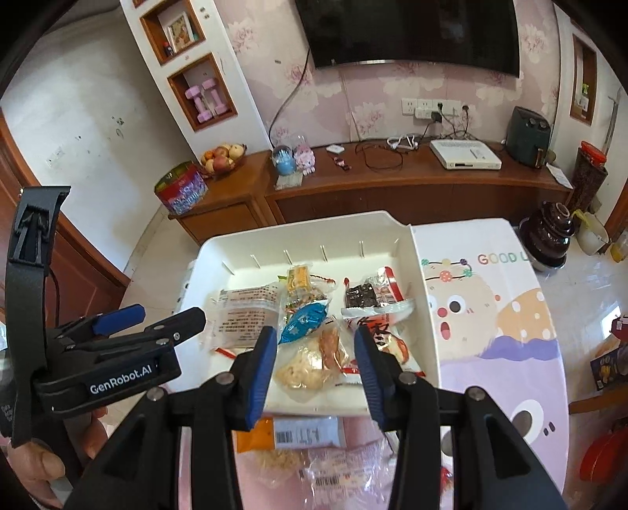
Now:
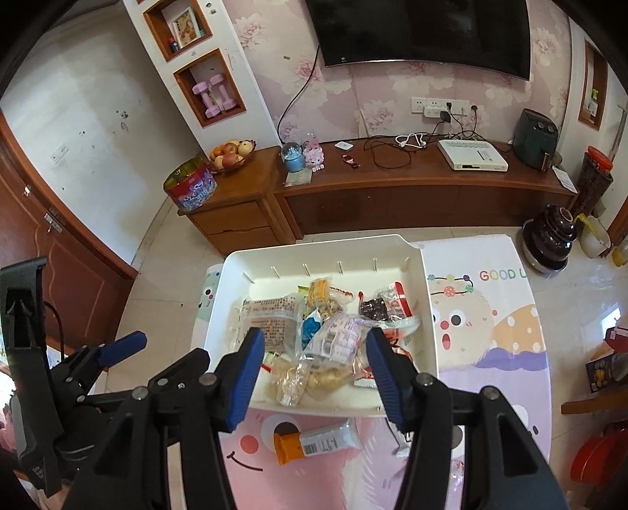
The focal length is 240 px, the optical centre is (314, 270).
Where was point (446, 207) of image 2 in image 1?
[440, 208]
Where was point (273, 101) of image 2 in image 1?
[265, 106]
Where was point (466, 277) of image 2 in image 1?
[463, 261]
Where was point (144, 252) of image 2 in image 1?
[137, 259]
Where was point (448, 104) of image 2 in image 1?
[439, 105]
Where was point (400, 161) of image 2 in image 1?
[392, 162]
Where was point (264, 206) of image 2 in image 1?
[254, 208]
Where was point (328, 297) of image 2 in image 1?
[310, 286]
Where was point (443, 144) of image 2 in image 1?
[435, 144]
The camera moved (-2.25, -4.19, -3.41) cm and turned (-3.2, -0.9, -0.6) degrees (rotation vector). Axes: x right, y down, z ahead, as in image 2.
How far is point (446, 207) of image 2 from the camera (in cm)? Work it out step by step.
Match in image 1: (440, 208)
Lens distortion: too large to triangulate
Estimated depth ≈ 104.0 cm
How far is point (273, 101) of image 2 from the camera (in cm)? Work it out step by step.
Match in image 1: (265, 106)
Lens distortion: too large to triangulate
Estimated depth ≈ 101.6 cm
